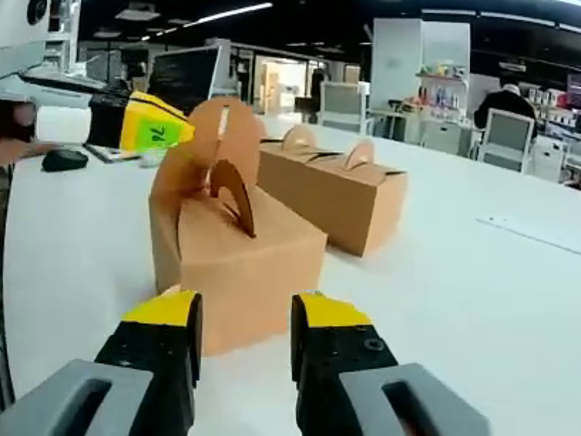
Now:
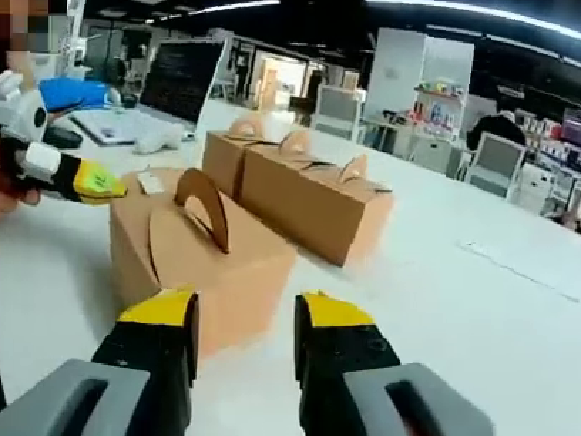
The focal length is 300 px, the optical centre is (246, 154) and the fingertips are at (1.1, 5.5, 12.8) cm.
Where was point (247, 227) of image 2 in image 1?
[271, 211]
